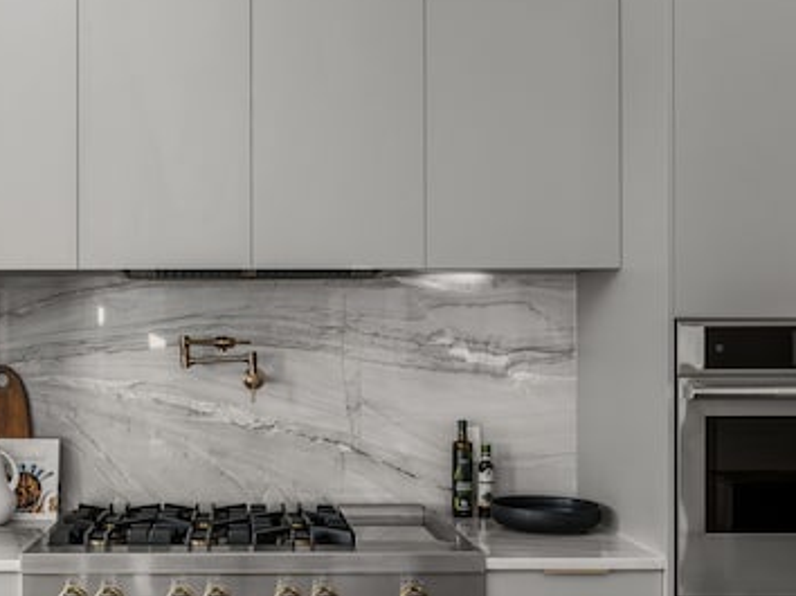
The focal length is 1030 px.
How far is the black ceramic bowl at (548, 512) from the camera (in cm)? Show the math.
Endpoints: (489, 513), (607, 516)
Real span ≈ 29.9 cm
Apparent span = √((607 − 489)² + (516 − 513)²) = 118 px
Depth = focal length × real span ÷ apparent span = 1030 × 29.9 ÷ 118 = 261.0 cm
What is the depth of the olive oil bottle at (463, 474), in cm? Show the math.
Endpoints: (463, 419), (463, 517)
Real span ≈ 27.8 cm
Apparent span = 517 − 419 = 98 px
Depth = focal length × real span ÷ apparent span = 1030 × 27.8 ÷ 98 = 292.2 cm
